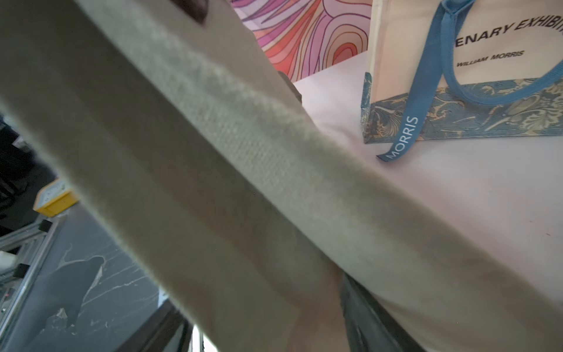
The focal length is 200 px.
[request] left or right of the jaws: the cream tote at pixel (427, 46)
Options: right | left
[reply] right
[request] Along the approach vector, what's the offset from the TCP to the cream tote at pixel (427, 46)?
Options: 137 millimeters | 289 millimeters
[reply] 289 millimeters
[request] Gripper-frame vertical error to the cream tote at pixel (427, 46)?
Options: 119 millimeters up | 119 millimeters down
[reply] 119 millimeters up
